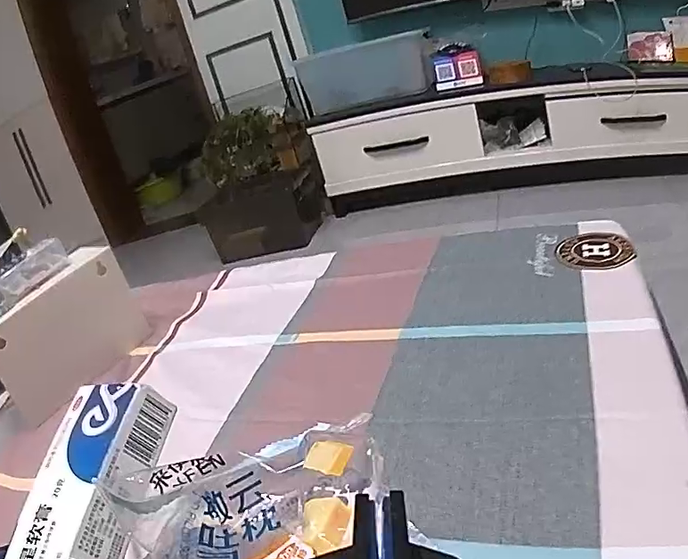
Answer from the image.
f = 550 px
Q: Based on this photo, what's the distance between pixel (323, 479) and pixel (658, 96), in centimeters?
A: 189.9 centimeters
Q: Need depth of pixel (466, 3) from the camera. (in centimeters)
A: 186.7 centimeters
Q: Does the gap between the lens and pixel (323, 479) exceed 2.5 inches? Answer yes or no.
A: yes
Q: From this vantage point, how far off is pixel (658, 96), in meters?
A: 1.569 meters
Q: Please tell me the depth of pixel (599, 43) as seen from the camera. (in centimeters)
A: 178.0 centimeters
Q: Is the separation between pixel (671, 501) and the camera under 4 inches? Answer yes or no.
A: no
